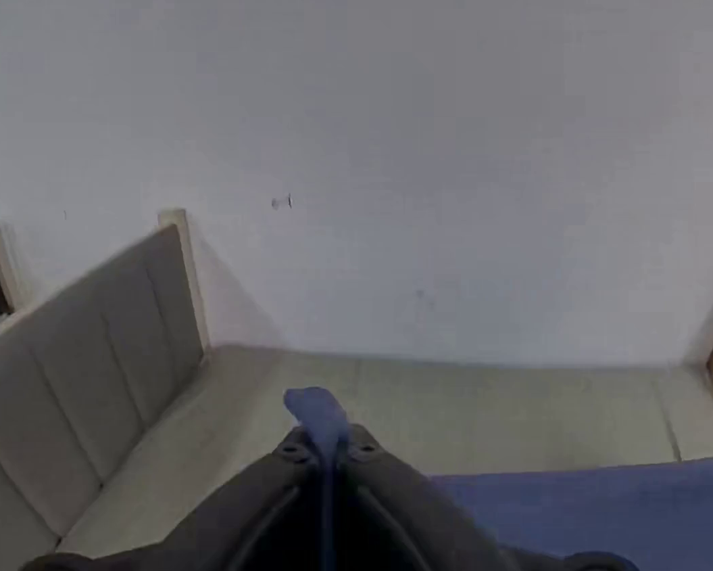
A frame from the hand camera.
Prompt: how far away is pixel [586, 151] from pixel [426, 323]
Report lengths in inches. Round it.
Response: ~21 inches

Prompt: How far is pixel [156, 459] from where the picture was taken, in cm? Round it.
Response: ~64 centimeters

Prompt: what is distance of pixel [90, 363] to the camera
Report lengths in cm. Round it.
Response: ~56 centimeters

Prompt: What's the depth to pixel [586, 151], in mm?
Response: ~688 millimeters

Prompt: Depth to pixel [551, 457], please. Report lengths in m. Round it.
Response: ~0.65 meters

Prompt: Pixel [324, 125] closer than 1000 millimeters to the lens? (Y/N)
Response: Y

